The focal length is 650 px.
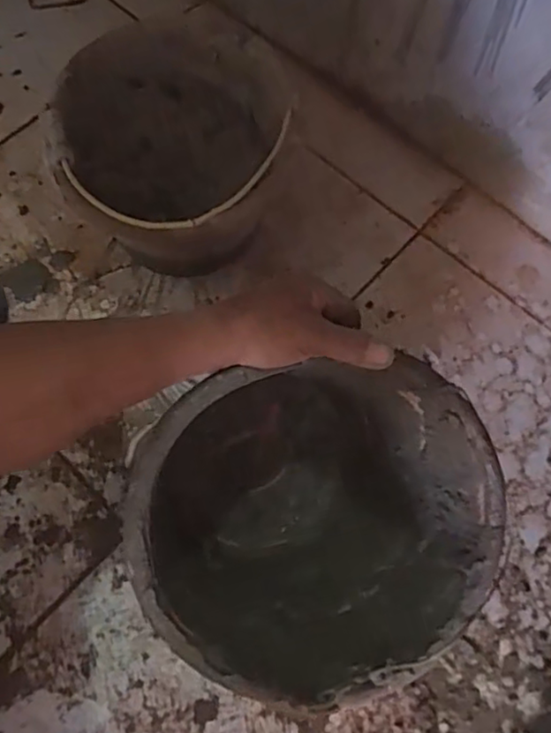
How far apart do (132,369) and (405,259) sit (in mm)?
507

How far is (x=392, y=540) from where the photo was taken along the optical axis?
623 mm

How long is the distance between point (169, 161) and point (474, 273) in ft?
1.33

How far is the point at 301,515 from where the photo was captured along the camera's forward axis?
2.281ft

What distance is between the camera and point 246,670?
49.7 centimetres

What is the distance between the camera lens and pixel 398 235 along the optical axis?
0.83 meters

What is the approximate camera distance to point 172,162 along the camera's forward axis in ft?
2.34

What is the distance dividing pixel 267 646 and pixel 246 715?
154 millimetres

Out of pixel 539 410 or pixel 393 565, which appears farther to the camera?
pixel 539 410

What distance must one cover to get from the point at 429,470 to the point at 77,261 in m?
0.49

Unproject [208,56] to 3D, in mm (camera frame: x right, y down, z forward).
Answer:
(-77, -360, 703)

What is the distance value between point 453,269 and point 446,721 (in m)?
0.48

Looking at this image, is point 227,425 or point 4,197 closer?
point 227,425

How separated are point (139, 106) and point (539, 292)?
0.54m

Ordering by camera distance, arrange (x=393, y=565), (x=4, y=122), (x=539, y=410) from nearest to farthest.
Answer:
(x=393, y=565) → (x=539, y=410) → (x=4, y=122)

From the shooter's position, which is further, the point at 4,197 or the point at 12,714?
the point at 4,197

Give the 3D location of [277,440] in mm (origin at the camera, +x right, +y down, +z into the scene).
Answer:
(1, 73, 692)

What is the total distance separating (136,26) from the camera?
67.8cm

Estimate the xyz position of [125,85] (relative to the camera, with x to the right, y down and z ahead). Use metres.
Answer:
(-0.174, -0.328, 0.704)

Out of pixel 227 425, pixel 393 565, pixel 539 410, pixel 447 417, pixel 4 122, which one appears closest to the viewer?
pixel 447 417

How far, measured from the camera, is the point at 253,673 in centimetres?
49.8

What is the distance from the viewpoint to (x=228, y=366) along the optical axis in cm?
45.6

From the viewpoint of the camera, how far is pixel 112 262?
0.79m
